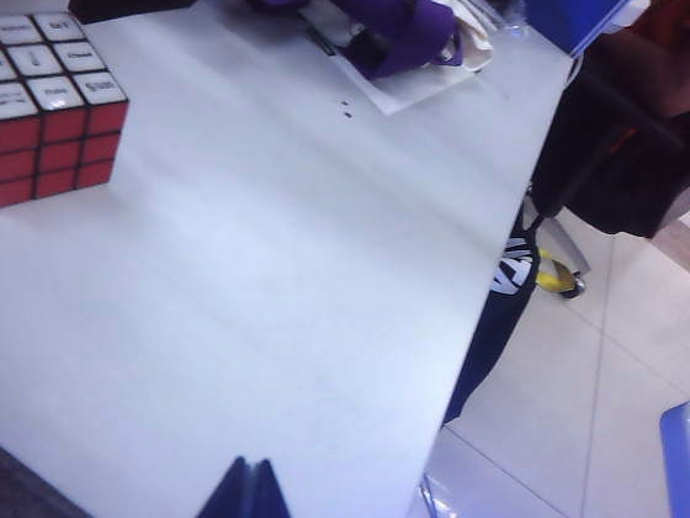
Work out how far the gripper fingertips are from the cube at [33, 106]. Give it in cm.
17.8 cm.
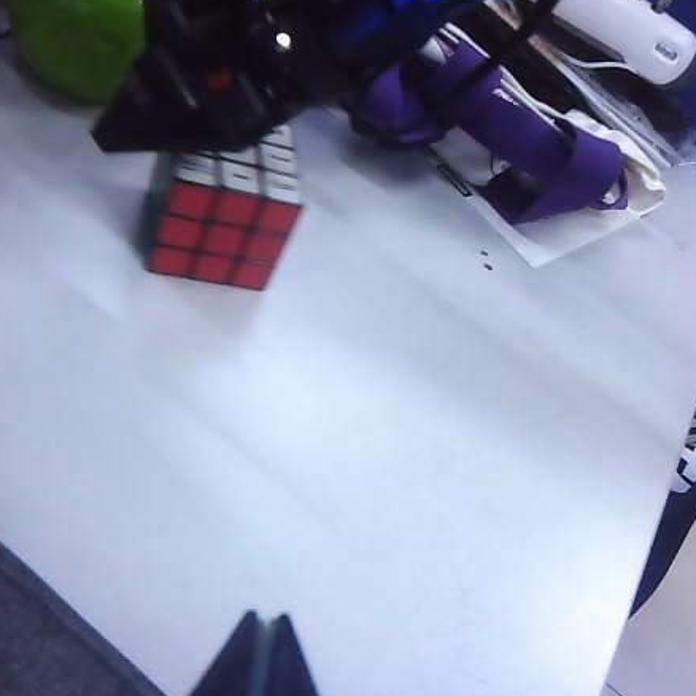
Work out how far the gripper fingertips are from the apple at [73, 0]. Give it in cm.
31.8 cm.
